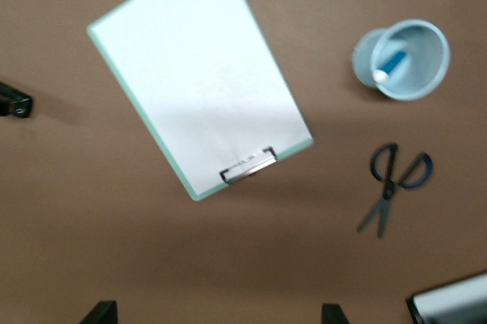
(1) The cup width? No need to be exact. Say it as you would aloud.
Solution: Twelve centimetres.
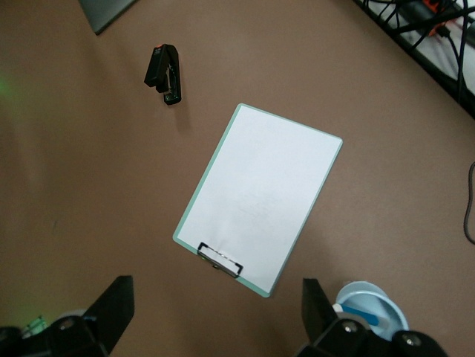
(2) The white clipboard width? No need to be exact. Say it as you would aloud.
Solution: Twenty-two centimetres.
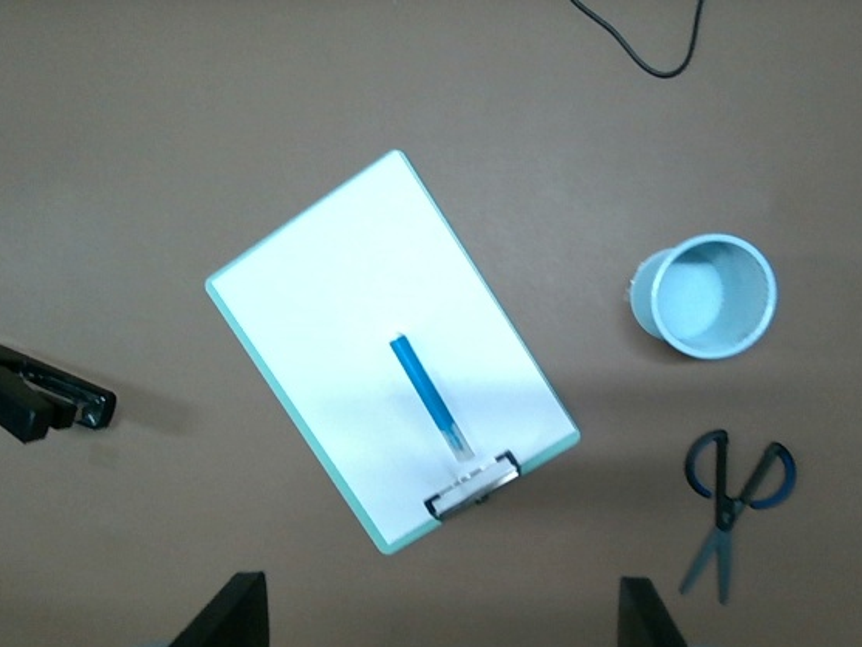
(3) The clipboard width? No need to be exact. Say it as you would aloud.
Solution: Twenty-two centimetres.
